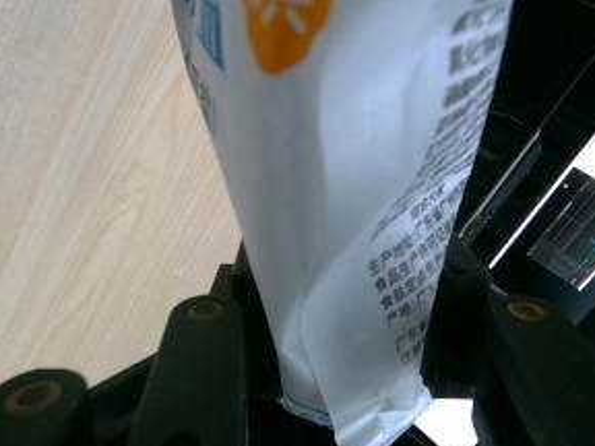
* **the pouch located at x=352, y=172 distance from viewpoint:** 57 millimeters
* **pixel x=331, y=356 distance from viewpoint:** 77 millimeters
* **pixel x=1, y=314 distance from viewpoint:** 251 millimeters
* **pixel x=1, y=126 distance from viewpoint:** 186 millimeters
